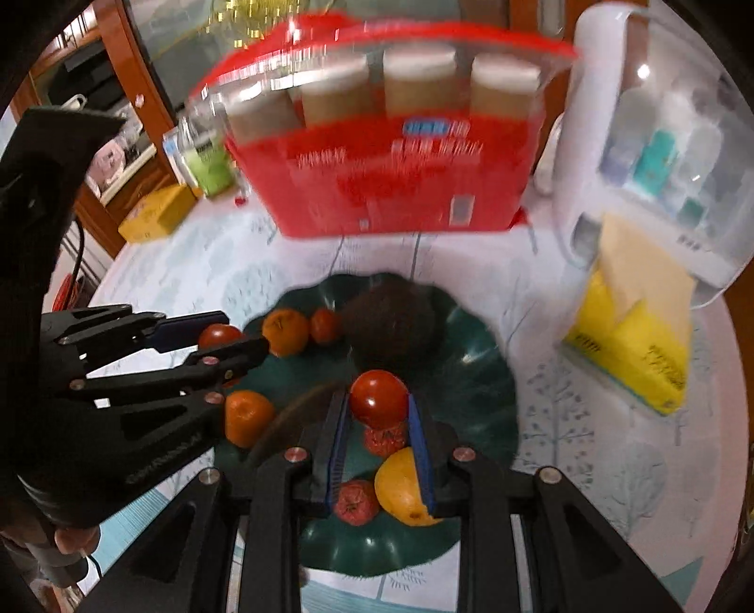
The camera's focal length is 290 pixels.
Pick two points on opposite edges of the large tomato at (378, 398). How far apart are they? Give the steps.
Real span ≈ 2.7 cm
Edges: (378, 370), (378, 429)
Span in the image = 429 - 370 = 59 px
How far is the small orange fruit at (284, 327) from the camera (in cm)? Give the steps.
Real span ≈ 3.8 cm
Edges: (281, 309), (291, 355)
Span in the image = √((291 - 281)² + (355 - 309)²) = 47 px
Depth = focal length × real span / span in the image = 290 × 3.8 / 47 = 23.4 cm
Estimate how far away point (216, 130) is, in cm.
32.3
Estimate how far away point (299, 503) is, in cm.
6.5
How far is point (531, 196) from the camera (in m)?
0.32
